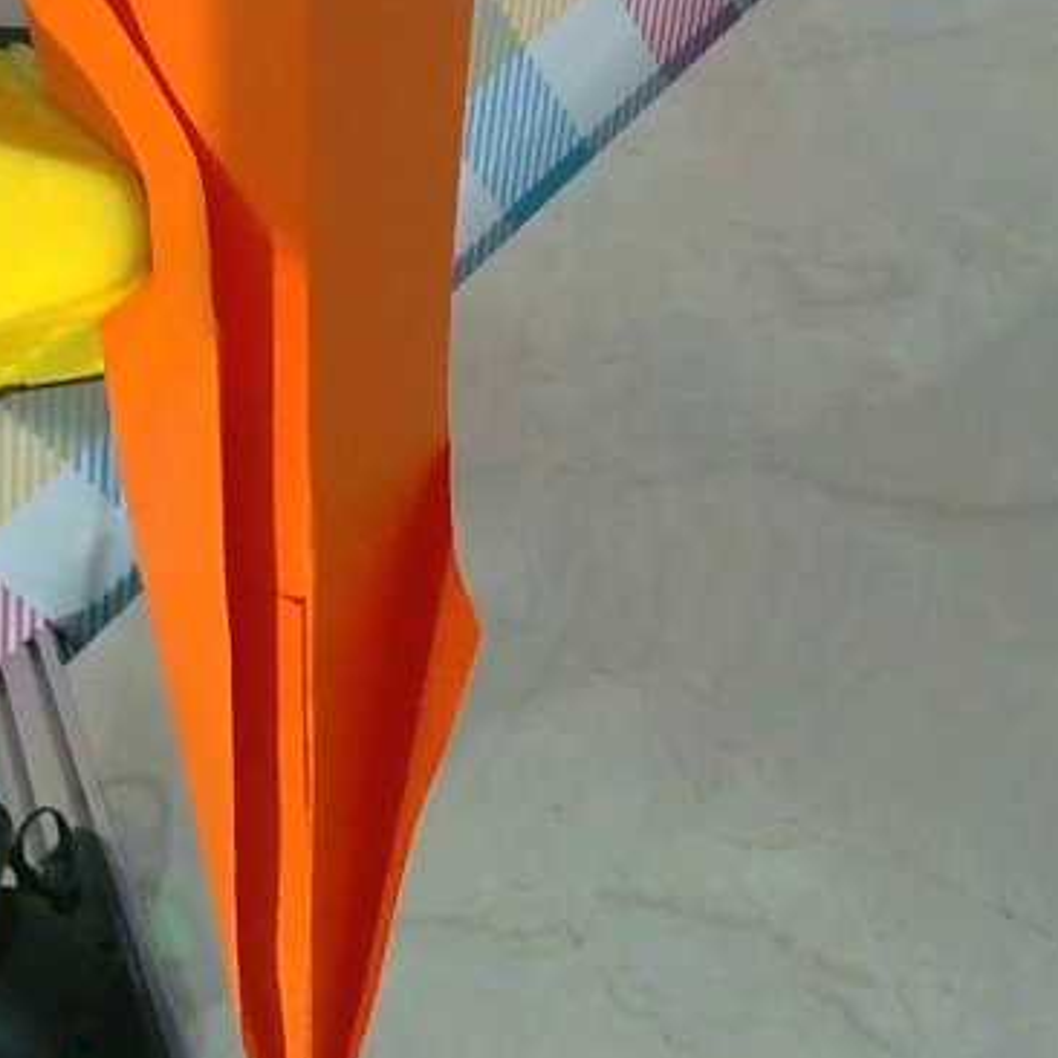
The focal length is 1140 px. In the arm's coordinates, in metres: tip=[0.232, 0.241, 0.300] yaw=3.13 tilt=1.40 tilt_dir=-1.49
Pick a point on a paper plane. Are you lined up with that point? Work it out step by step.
Paper plane: pixel (290, 414)
Spot straight below the gripper: below the image
Offset right in the image ≈ -0.028 m
Offset up in the image ≈ 0.059 m
Image right, in the arm's axes = (cos(yaw), sin(yaw)) = (cos(3.13), sin(3.13)) = (-1.000, 0.012)
Image up, in the arm's axes = (-sin(yaw), cos(yaw)) = (-0.012, -1.000)
Move = offset right × image right + offset up × image up = -0.028 × (-1.000, 0.012) + 0.059 × (-0.012, -1.000) = (0.027, -0.059) m
Target = tip + move = (0.232, 0.241) + (0.027, -0.059) = (0.259, 0.182) m
Length of the move = √(0.027² + (-0.059)²) = 0.065 m
Lined up (within 0.02 m)? 0.065 ≥ 0.02, so no
